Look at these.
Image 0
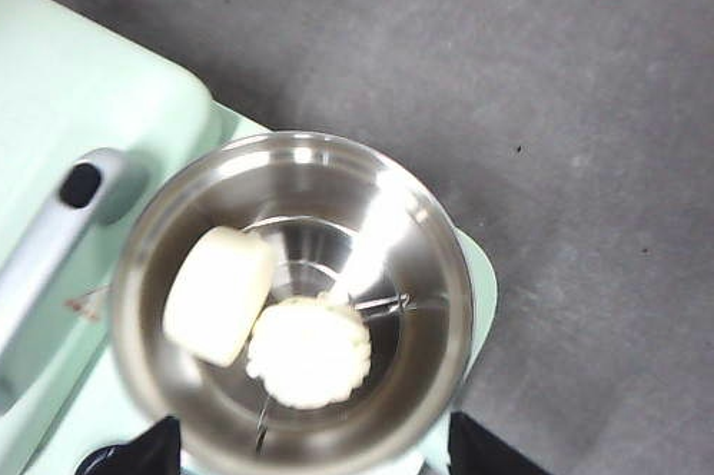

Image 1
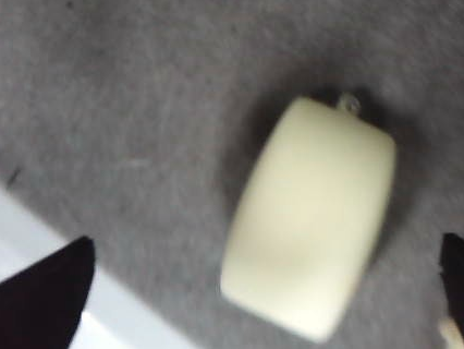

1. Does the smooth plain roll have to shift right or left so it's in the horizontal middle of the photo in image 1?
left
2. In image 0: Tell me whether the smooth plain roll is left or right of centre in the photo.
left
